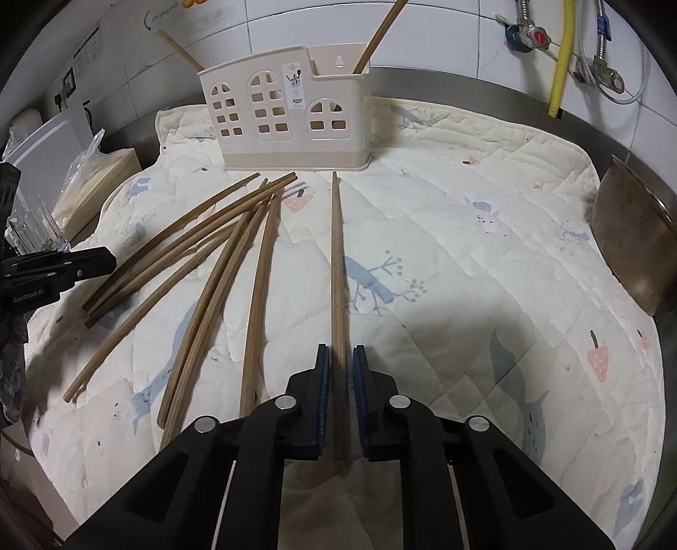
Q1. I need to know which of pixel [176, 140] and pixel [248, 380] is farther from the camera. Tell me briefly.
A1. My answer is pixel [176, 140].

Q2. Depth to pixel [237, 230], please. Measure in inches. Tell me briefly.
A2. 7.6 inches, roughly.

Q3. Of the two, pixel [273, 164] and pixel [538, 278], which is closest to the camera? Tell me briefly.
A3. Looks like pixel [538, 278].

